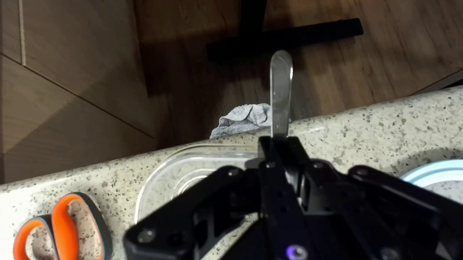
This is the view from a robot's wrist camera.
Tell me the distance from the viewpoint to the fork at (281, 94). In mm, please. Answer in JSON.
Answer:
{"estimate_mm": 152}
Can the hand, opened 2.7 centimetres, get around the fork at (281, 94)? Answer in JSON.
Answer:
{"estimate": true}
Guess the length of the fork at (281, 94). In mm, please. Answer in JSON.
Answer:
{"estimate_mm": 50}
